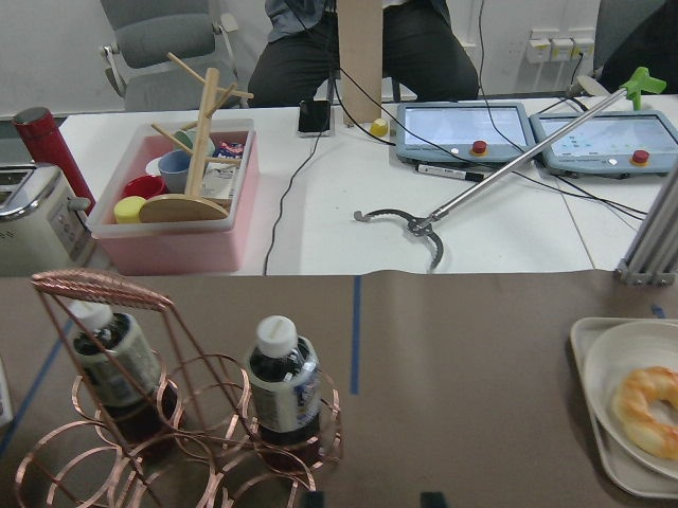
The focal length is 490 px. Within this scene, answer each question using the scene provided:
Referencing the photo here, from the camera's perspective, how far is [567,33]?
233.6 cm

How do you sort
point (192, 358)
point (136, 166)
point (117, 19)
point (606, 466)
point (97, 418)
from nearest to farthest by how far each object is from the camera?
point (606, 466) → point (97, 418) → point (192, 358) → point (136, 166) → point (117, 19)

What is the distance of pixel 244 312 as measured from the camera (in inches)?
26.93

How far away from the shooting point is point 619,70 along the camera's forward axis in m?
1.509

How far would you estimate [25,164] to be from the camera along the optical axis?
82.8 cm

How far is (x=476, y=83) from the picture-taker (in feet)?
4.360

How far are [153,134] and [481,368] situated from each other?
2.633ft

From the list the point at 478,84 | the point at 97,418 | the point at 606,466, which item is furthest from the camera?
the point at 478,84

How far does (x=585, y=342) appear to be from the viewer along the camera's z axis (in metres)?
0.613

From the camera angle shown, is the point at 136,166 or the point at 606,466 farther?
the point at 136,166

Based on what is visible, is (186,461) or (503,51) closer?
(186,461)

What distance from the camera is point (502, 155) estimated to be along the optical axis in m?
1.035

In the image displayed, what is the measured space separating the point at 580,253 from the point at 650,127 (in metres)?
0.439

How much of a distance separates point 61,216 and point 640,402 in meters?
0.862

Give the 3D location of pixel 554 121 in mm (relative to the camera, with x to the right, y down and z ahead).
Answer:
(494, -312, 1131)

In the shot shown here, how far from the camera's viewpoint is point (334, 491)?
1.675 feet

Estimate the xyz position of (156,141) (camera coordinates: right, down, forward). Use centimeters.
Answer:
(-38.1, -24.0, 102.4)

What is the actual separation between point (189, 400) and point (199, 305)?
0.499 ft

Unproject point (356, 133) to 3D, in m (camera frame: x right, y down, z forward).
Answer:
(0.041, -0.295, 1.181)

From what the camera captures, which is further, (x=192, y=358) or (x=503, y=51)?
(x=503, y=51)

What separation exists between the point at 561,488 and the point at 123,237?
2.318 feet

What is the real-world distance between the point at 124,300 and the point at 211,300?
0.421m

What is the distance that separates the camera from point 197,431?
1.845 ft
